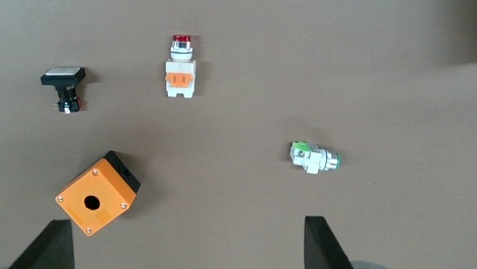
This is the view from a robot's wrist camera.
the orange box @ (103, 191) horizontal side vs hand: left
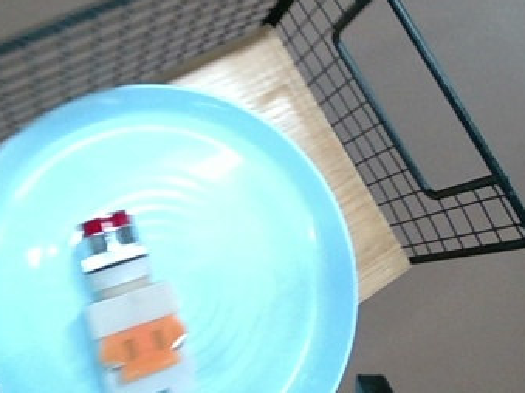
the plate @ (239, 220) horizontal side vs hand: right
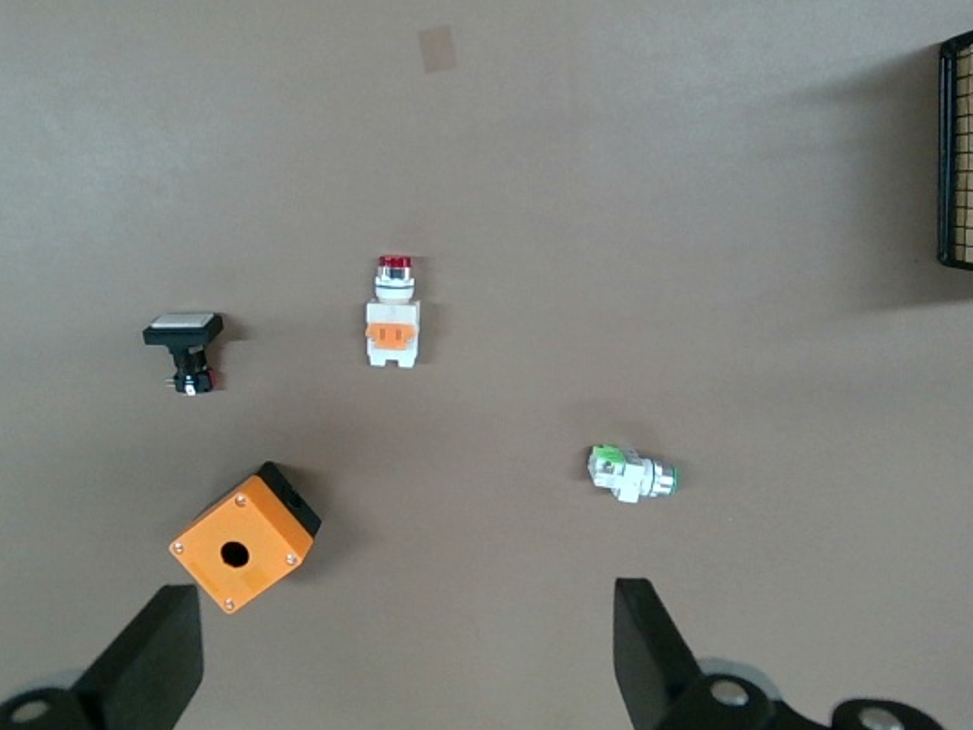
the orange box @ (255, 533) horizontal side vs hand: left
